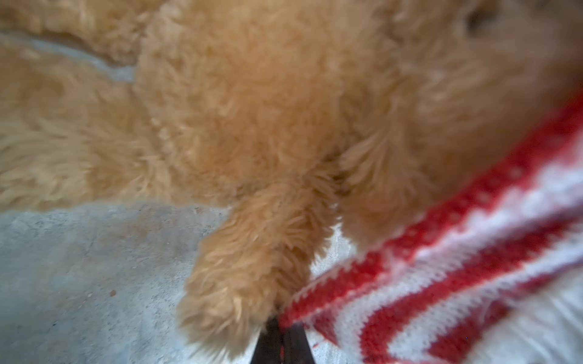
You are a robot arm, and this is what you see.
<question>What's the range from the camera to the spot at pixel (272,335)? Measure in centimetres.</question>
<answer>I'd estimate 7.0 centimetres.</answer>
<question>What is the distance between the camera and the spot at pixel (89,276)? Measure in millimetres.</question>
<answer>141 millimetres from the camera.</answer>
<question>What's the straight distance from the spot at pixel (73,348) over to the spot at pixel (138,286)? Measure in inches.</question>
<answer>Just about 1.7 inches.</answer>
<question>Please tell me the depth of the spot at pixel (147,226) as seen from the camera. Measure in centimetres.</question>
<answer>The depth is 17.3 centimetres.</answer>
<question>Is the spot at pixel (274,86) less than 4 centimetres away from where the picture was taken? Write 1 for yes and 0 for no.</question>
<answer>0</answer>
